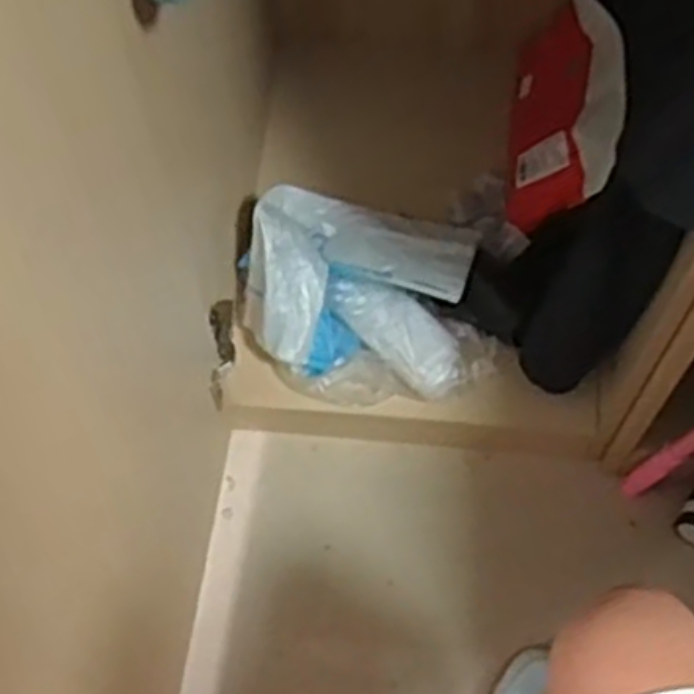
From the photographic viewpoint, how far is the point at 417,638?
1.03 metres

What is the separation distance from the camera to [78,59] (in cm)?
55.3

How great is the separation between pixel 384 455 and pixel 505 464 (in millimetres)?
129

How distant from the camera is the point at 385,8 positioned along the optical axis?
1212mm

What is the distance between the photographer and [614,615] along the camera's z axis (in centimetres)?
55.8

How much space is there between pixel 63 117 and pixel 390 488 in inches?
25.14

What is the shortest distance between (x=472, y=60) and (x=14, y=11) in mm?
833

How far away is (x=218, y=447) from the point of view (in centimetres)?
100.8

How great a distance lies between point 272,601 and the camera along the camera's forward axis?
1.04m

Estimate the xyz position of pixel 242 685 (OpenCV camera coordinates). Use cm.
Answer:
(-10.6, 34.4, 99.9)

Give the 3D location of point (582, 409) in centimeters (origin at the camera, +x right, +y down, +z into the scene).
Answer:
(24.5, 6.7, 106.1)

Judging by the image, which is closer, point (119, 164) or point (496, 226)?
point (119, 164)

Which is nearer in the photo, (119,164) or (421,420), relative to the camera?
(119,164)

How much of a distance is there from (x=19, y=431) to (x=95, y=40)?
225 mm

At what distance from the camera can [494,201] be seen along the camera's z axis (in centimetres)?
117.3

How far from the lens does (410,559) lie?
105.7cm

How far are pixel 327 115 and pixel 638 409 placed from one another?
0.57m

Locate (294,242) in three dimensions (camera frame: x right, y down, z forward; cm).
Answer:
(-5.5, -10.4, 104.4)

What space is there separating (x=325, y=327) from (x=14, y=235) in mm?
587

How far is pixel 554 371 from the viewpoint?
1020mm
